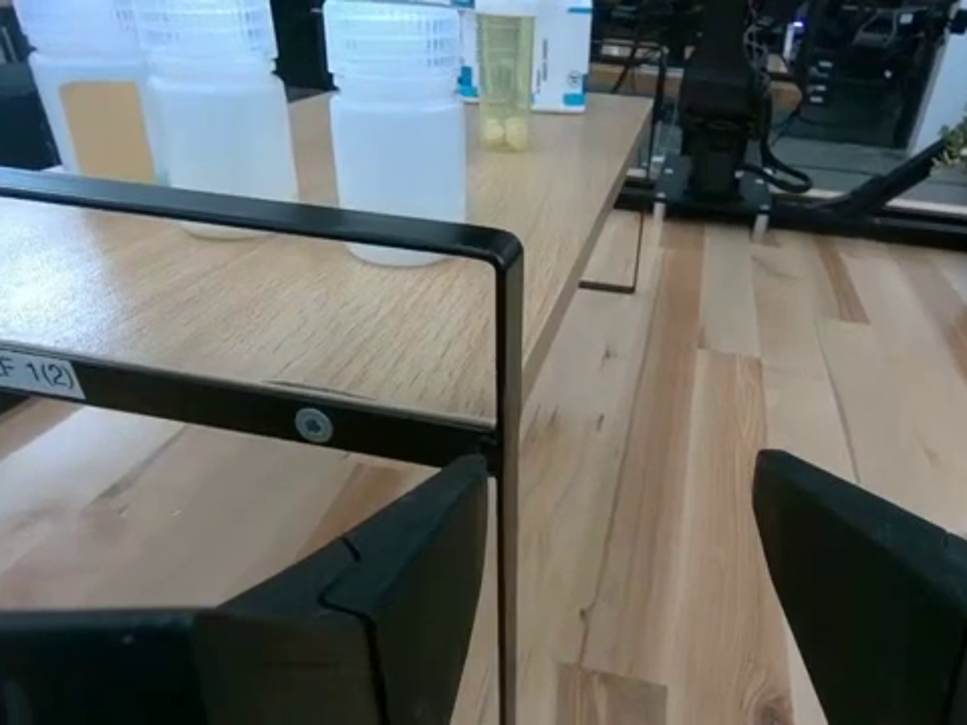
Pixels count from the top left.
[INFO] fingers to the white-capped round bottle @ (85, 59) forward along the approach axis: 10.4 cm
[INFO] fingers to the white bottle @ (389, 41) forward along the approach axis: 6.3 cm
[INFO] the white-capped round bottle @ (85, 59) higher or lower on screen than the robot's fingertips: higher
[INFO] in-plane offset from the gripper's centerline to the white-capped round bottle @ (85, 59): 14.4 cm to the left and 7.6 cm up
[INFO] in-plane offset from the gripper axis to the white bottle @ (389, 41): 4.8 cm to the left and 7.5 cm up
